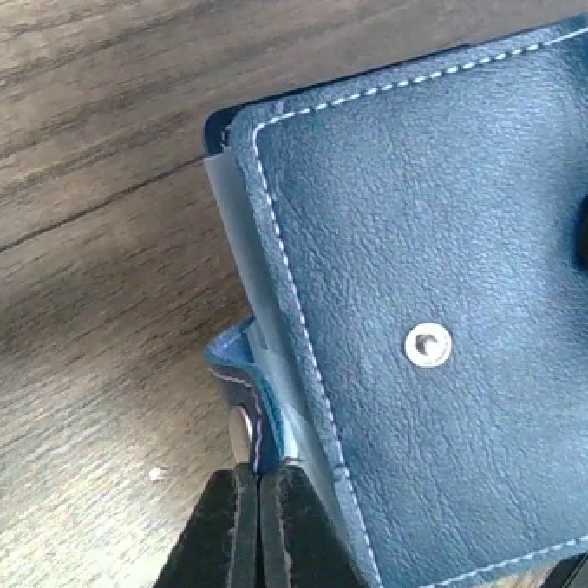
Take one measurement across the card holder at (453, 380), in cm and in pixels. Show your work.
Physical size: about 10.2 cm
Edge pixels: (369, 73), (500, 575)
Size in pixels = sqrt((500 - 369)^2 + (575 - 73)^2) = 519 px
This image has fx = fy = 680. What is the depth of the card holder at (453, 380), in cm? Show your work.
Depth = focal length * physical size / size in pixels = 680 * 10.2 / 519 = 13.4 cm
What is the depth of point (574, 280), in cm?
13.3
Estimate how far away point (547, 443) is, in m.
0.135
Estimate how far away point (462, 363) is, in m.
0.132
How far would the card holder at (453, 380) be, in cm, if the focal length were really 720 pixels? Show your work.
Depth = focal length * physical size / size in pixels = 720 * 10.2 / 519 = 14.2 cm
